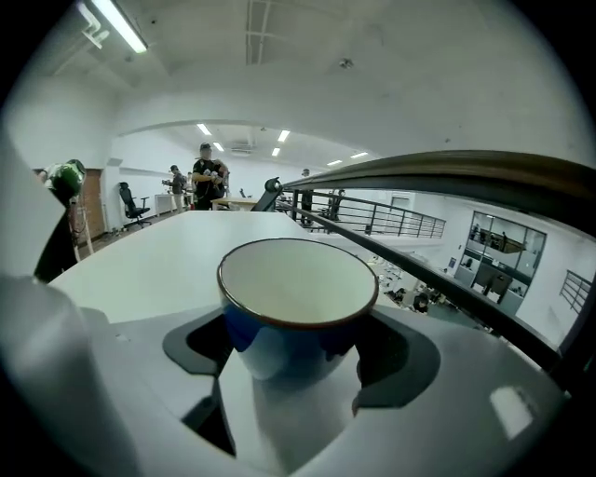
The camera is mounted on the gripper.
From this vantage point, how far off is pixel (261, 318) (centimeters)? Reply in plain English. It's about 6.8 cm away.
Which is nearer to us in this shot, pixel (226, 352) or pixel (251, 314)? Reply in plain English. Pixel (251, 314) is closest.
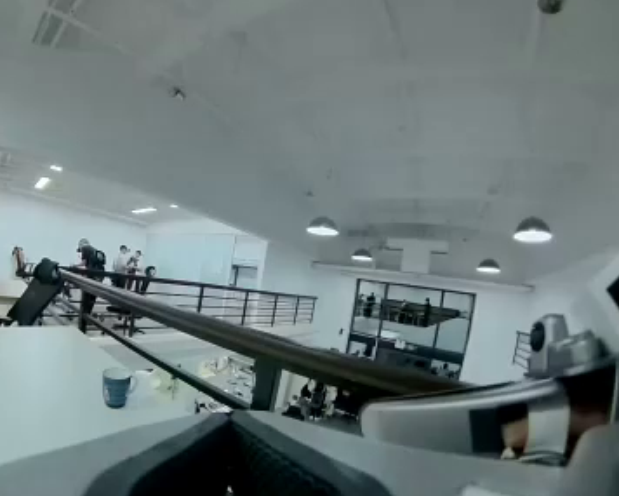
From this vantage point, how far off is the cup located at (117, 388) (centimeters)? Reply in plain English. It's about 42.7 cm away.
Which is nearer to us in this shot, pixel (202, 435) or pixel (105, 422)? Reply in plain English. Pixel (202, 435) is closest.
